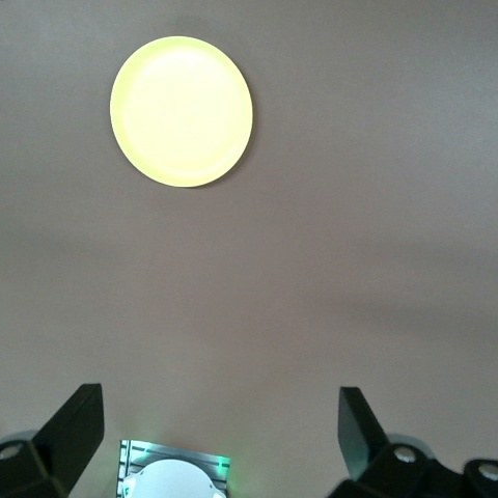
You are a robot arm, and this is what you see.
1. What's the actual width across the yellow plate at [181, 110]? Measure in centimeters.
18.7 cm
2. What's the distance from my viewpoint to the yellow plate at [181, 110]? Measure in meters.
0.526 m
